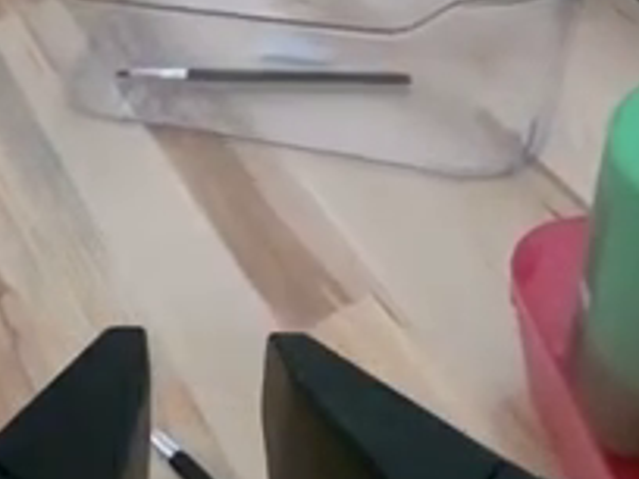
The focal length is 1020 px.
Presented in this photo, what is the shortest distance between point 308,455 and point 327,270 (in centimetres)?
33.5

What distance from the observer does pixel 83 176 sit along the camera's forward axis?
46.9 centimetres

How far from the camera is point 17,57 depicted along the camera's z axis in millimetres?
527

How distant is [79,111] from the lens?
0.497m

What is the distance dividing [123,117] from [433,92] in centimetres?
14.6

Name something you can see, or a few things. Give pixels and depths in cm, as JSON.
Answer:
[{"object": "thin brush", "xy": [270, 76], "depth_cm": 49.4}]

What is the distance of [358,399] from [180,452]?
0.983 ft

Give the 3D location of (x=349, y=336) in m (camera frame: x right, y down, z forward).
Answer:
(0.009, 0.037, 0.405)

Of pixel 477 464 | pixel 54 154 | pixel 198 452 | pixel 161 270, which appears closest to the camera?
pixel 477 464

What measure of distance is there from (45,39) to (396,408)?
0.488m

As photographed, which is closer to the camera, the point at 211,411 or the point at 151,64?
the point at 211,411

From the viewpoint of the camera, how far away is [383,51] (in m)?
0.500

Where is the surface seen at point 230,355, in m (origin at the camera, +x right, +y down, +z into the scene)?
(-0.037, 0.045, 0.404)

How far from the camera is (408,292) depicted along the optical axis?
41.5 centimetres

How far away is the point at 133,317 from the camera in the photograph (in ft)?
1.375

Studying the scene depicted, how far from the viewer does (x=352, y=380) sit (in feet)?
0.304

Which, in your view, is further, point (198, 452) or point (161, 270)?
point (161, 270)

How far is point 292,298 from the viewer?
41.8cm
